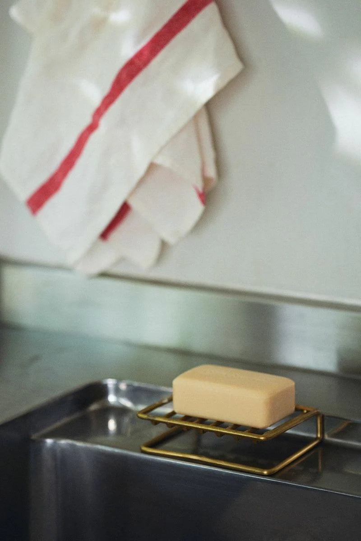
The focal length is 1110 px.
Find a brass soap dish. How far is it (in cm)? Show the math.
Position in the image: (225, 430)
Edge pixels: (139, 417), (321, 440)
Size in pixels = sqrt((321 - 139)^2 + (440 - 417)^2) = 183 px
Actual size: about 12.5 cm
Distance from the camera = focal length * actual size / size in pixels = 1110 * 12.5 / 183 = 75.8 cm
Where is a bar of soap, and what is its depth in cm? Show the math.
Position in the image: (233, 396)
Edge pixels: (173, 389), (293, 401)
Size in pixels = sqrt((293 - 173)^2 + (401 - 389)^2) = 121 px
Actual size: about 8.2 cm
Distance from the camera = focal length * actual size / size in pixels = 1110 * 8.2 / 121 = 75.2 cm
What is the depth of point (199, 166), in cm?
90.1
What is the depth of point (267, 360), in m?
0.92
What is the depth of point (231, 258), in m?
0.94
